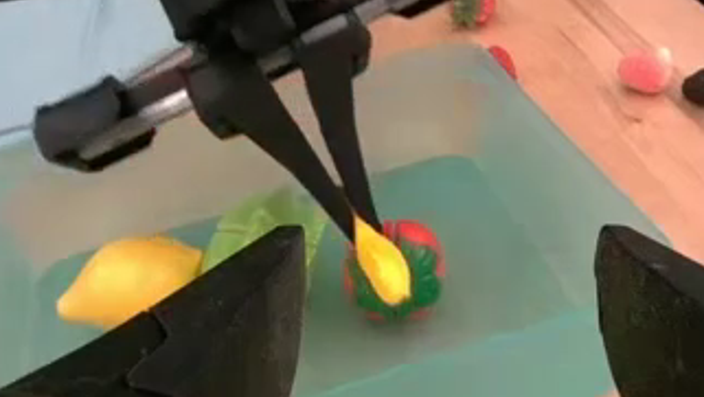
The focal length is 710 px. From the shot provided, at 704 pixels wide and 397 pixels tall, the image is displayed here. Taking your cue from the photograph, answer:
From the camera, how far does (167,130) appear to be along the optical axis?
356 millimetres

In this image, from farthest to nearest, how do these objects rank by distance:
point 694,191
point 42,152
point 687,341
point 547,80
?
point 547,80 → point 694,191 → point 42,152 → point 687,341

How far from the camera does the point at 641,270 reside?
0.09m

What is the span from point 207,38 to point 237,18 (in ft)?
0.06

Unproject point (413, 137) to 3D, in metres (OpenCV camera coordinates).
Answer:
(0.035, -0.035, 0.396)

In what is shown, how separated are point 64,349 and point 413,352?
0.507 ft

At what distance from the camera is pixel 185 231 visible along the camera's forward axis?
14.97 inches

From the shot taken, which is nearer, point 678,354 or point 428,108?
point 678,354

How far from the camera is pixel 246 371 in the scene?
0.08 meters

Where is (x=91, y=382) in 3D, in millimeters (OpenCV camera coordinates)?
(-22, 16, 63)

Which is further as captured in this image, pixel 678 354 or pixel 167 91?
pixel 167 91

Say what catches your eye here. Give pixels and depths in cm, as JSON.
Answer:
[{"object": "lemon", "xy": [128, 277], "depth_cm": 30.5}]

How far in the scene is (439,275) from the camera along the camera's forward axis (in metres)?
0.32

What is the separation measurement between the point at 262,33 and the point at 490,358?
0.14 m

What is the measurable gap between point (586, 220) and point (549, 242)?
0.04 m

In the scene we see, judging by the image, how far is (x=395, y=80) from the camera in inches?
14.74

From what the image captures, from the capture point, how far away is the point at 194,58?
26.8 cm

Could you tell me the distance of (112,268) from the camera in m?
0.31
